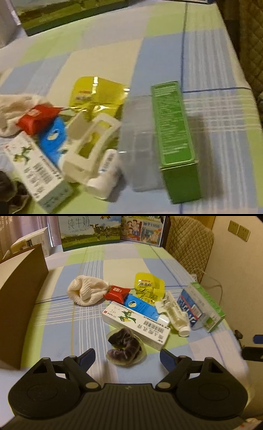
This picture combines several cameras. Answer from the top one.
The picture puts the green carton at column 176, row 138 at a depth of 9 inches.
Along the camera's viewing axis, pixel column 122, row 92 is 14 inches out.
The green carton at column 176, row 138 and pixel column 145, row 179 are 2 inches apart.
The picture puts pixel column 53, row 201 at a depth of 11 inches.
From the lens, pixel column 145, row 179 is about 10 inches away.
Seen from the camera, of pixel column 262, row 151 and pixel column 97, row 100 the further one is pixel column 97, row 100.
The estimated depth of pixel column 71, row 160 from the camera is 10 inches.
